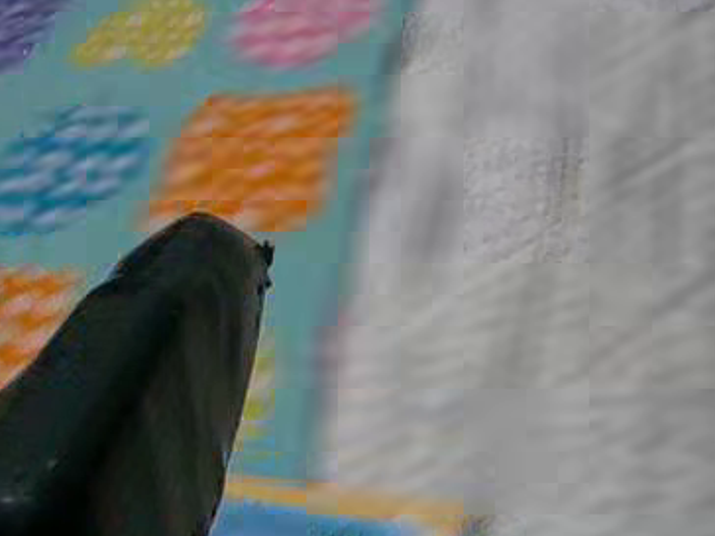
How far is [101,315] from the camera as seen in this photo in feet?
0.249

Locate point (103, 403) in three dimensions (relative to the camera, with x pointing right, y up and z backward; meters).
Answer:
(-0.020, -0.010, -0.066)

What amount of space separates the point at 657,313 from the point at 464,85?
24.5 centimetres

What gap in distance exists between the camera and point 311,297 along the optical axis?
0.512m

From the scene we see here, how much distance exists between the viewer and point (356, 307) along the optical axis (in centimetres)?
49.9

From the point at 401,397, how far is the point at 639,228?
180mm

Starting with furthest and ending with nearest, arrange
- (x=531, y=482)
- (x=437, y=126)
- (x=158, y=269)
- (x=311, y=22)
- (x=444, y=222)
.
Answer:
(x=311, y=22)
(x=437, y=126)
(x=444, y=222)
(x=531, y=482)
(x=158, y=269)

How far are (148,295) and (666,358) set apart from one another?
0.399 m

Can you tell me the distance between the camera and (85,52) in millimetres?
742

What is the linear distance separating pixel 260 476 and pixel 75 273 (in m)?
0.218

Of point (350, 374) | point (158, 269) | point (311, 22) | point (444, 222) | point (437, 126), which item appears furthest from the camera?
point (311, 22)

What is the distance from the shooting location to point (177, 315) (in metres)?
0.077

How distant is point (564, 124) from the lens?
551mm

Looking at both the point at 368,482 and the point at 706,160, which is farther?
the point at 706,160

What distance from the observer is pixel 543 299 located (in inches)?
18.48

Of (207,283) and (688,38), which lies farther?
(688,38)

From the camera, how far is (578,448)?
41.0 centimetres

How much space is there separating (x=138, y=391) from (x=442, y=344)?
0.407m

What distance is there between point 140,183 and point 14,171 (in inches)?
4.53

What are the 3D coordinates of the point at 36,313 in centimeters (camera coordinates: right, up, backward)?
(-20.9, -2.9, -56.3)

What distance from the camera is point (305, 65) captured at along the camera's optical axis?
65.7cm

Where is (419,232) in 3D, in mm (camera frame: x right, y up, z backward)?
(41, 23, -523)

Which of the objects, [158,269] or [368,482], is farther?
[368,482]
